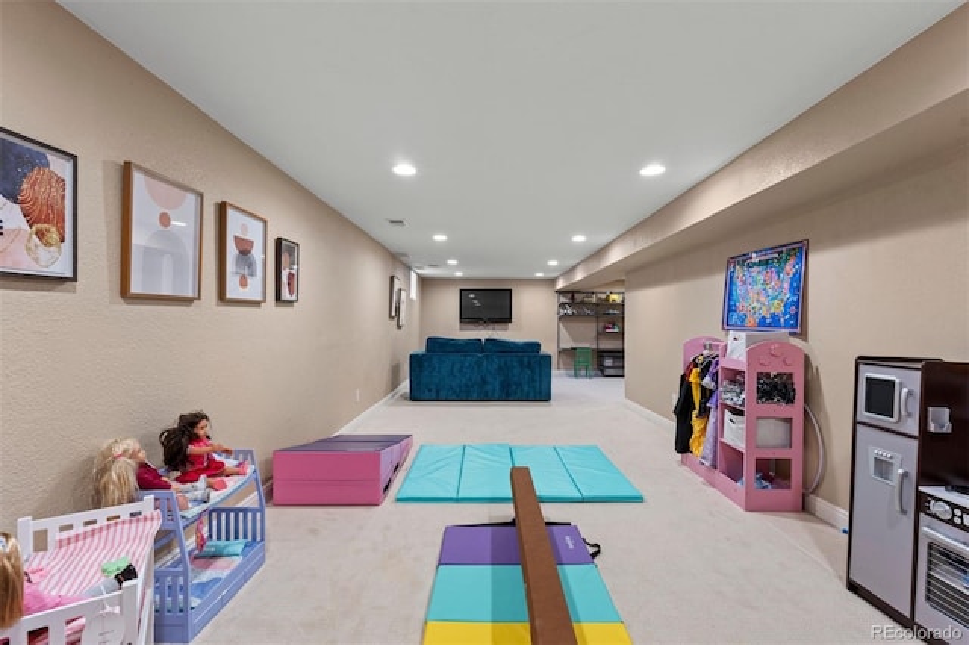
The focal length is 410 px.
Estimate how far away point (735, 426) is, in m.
3.038
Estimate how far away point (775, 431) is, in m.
2.883
